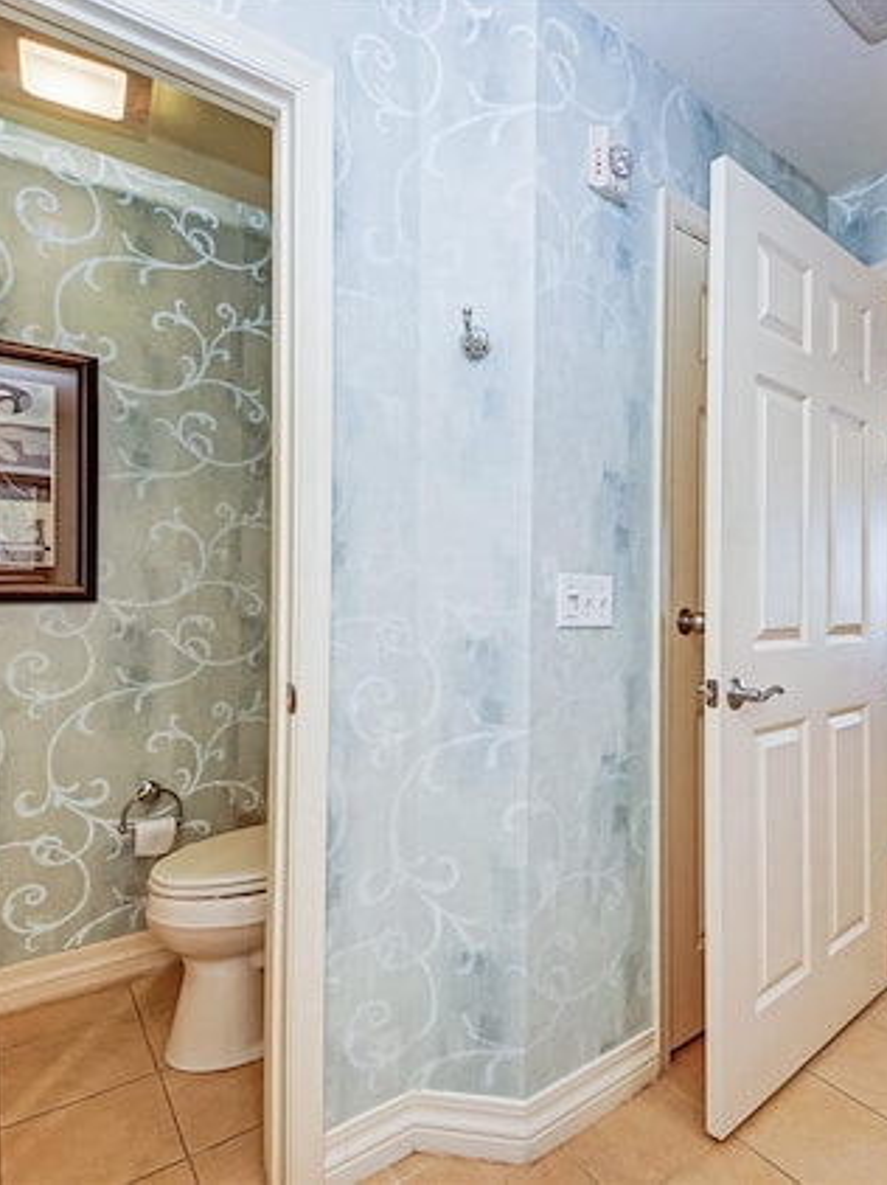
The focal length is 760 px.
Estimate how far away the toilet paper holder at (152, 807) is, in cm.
222.3
